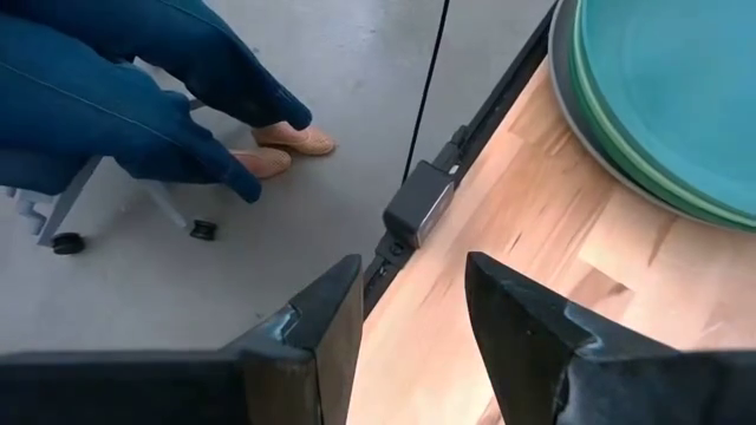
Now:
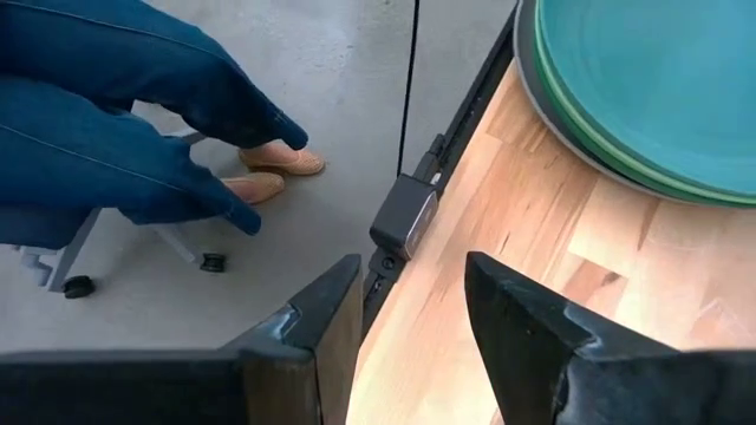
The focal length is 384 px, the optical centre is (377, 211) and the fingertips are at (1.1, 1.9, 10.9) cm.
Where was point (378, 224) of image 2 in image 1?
[393, 209]
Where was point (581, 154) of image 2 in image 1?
[603, 161]
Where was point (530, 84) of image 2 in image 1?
[561, 85]
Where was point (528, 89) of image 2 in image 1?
[558, 90]
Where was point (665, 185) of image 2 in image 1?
[685, 201]
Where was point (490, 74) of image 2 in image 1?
[520, 72]
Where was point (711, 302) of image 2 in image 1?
[715, 325]
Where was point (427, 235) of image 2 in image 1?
[438, 225]
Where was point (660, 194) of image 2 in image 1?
[678, 210]
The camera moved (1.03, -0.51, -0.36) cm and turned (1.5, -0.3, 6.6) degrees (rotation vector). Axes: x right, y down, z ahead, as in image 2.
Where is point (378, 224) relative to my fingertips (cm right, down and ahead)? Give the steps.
Same point in image 1: (393, 209)
Lens distortion: small
With the camera's turn undone = (393, 209) rotated by (-1.5, 0.3, -6.6) degrees = (395, 217)
Shift in x = 395 - 378 = 17 px
Pixels from centre = 395 - 377 = 18 px
Depth = (focal length * move right - pixels from centre * move ahead) / shift = (384 * 1.03 - 18 * (-0.36)) / 17 = (395.52 - (-6.48)) / 17 = 402 / 17 = 23.6 cm
Right of the camera = (x - centre x) * depth / focal length = (378 - 377) * 23.6 / 384 = 0.1 cm
Down from the camera = (y - centre y) * depth / focal length = (224 - 211) * 23.6 / 384 = 0.8 cm
From the fingertips = (right, down, depth) - fingertips = (0.1, 0.8, 23.6) - (1.1, 1.9, 10.9) = (-1.0, -1.1, 12.7) cm
Between the fingers? no
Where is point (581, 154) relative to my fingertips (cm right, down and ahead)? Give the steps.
Same point in image 1: (603, 161)
Lens distortion: small
With the camera's turn undone = (603, 161) rotated by (-1.5, 0.3, -6.6) degrees = (598, 145)
Shift in x = 598 - 581 = 17 px
Pixels from centre = 598 - 377 = 221 px
Depth = (focal length * move right - pixels from centre * move ahead) / shift = (384 * 1.03 - 221 * (-0.36)) / 17 = (395.52 - (-79.56)) / 17 = 475.08 / 17 = 27.9 cm
Right of the camera ~ 15.0 cm
Down from the camera ~ -4.2 cm
From the fingertips = (right, down, depth) - fingertips = (15.0, -4.2, 27.9) - (1.1, 1.9, 10.9) = (13.9, -6.1, 17.0) cm
Between the fingers? no
